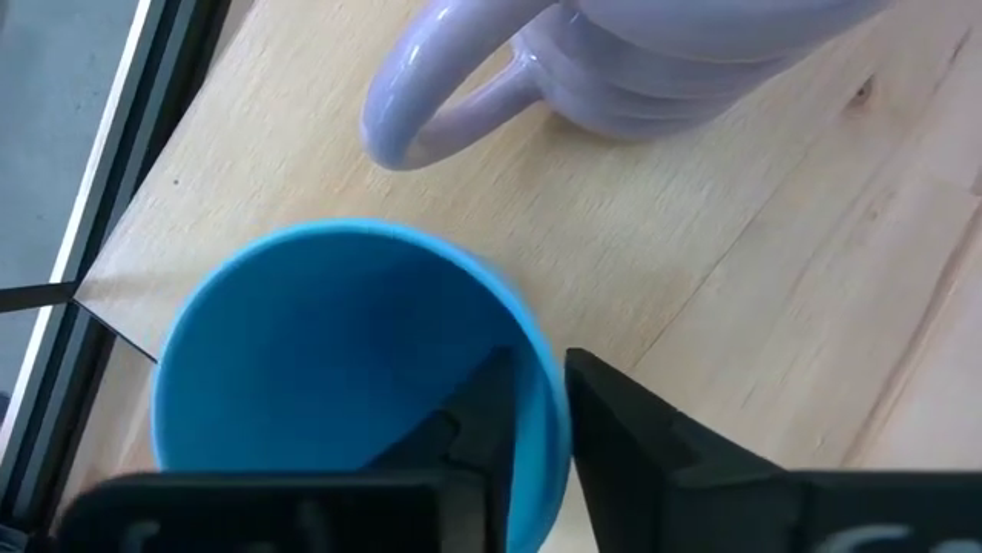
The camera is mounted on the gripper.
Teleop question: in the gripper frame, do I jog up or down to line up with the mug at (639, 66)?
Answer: Up
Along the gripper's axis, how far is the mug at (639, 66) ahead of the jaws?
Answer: 3.4 cm
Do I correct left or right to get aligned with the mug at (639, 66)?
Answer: Right
